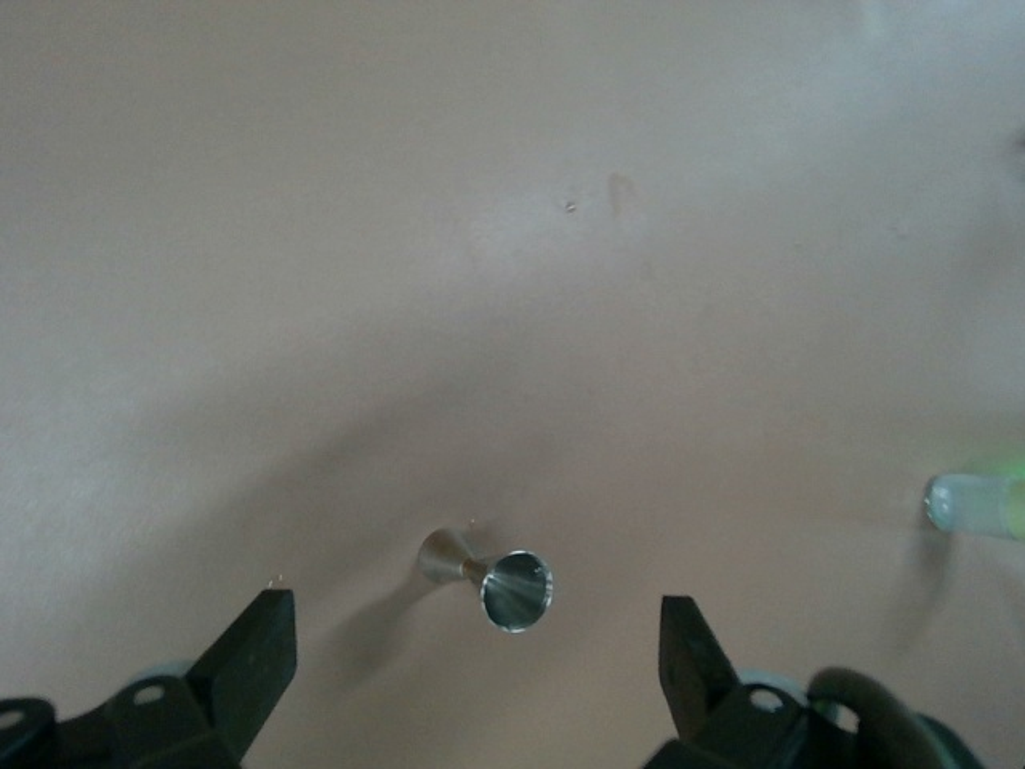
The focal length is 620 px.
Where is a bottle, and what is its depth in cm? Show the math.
Location: (963, 503)
Edges: (973, 532), (976, 474)
Size in the image = sqrt((976 - 973)^2 + (532 - 474)^2) = 58 px
Physical size: about 7.1 cm
Depth = focal length * physical size / size in the image = 620 * 7.1 / 58 = 75.9 cm
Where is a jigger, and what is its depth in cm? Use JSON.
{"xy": [514, 580], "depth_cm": 38.7}
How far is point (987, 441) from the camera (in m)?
0.86
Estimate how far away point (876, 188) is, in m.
0.78
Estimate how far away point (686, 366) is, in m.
0.60
